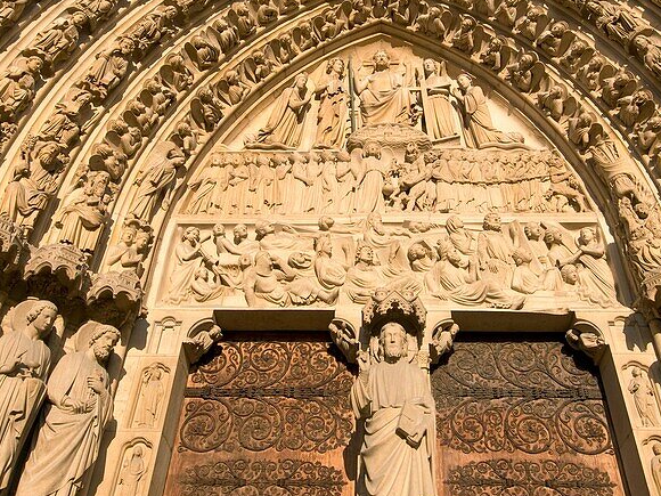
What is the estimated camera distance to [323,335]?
5.76 m

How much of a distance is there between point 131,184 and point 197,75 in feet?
4.34

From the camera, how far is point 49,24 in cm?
587

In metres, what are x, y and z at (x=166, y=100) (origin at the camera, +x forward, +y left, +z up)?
(6.37, 1.41, 1.27)

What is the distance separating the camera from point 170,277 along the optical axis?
588 centimetres

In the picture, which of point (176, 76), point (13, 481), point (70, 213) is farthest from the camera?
point (176, 76)

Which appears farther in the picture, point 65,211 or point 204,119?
point 204,119

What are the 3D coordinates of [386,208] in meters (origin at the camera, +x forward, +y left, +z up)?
(6.15, -0.47, 0.34)

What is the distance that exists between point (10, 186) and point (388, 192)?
9.52 feet

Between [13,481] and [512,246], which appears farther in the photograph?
[512,246]

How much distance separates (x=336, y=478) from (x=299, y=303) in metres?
1.28

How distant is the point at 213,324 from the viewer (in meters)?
5.54

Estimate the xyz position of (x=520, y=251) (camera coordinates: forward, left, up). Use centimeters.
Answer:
(575, -149, -2)

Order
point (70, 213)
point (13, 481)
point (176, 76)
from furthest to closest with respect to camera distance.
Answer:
point (176, 76) > point (70, 213) > point (13, 481)

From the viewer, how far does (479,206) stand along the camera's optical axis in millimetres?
6144

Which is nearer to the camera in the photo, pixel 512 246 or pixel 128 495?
pixel 128 495

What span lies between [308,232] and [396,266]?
2.58 feet

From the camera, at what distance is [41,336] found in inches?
185

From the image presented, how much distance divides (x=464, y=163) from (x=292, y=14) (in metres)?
2.36

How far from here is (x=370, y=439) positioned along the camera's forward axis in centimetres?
443

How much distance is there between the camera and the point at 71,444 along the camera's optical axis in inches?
168

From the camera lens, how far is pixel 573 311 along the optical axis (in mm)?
5409

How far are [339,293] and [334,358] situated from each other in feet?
1.62
